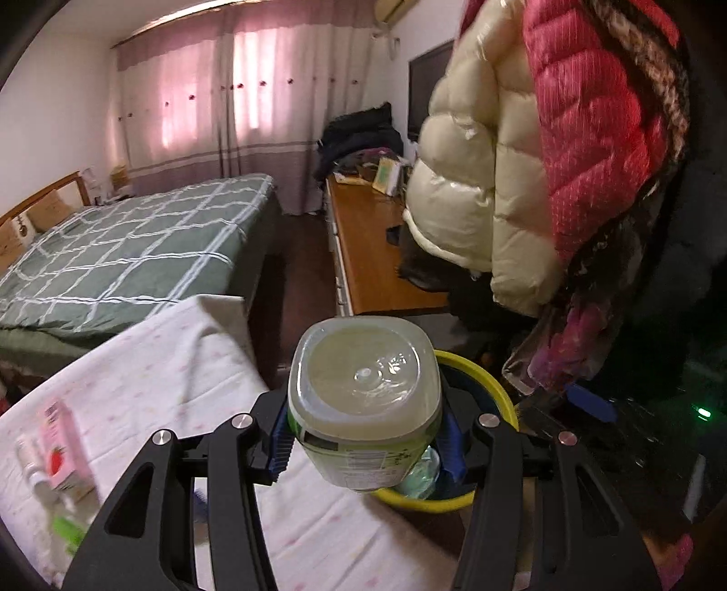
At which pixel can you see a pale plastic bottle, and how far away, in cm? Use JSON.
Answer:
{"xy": [366, 399], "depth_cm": 8.2}

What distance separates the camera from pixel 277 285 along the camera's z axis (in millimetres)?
1873

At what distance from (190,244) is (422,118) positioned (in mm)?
1348

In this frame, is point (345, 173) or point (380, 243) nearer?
point (380, 243)

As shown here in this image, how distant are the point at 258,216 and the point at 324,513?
147.7cm

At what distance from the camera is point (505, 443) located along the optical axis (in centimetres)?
6.3

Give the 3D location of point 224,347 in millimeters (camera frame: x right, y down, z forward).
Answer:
(-171, 59, 319)

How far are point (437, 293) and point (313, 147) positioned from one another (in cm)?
235.1

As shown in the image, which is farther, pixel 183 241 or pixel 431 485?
pixel 183 241

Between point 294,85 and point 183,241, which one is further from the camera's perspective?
point 294,85

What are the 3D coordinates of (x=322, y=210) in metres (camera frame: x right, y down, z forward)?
(-0.395, -0.931, 2.787)

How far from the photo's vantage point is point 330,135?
2.25 meters

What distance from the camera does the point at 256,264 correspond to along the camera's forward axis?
4.485ft

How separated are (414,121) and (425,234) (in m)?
1.37

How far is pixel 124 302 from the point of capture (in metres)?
0.63

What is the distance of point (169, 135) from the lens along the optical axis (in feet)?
6.76

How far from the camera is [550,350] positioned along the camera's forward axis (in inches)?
12.62

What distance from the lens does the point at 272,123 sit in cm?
227.7

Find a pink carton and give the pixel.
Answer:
[63,449]
